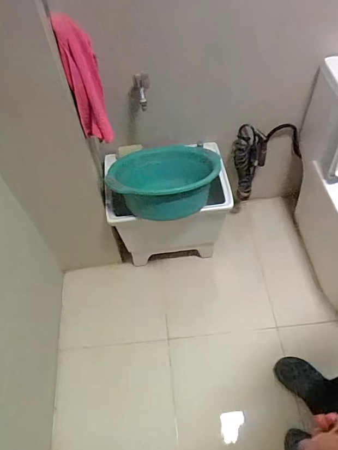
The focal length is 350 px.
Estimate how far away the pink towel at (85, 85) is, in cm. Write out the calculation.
Edge pixels: (66, 16), (101, 141)
Real span ~ 31.3 cm
Apparent span = sqrt((101 - 66)**2 + (141 - 16)**2) = 130 px
Distance = focal length * real span / apparent span = 350 * 31.3 / 130 = 84.3 cm
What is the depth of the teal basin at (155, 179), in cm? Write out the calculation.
Edge pixels: (105, 176), (218, 176)
Real span ~ 35.2 cm
Apparent span = 218 - 105 = 113 px
Distance = focal length * real span / apparent span = 350 * 35.2 / 113 = 109.0 cm
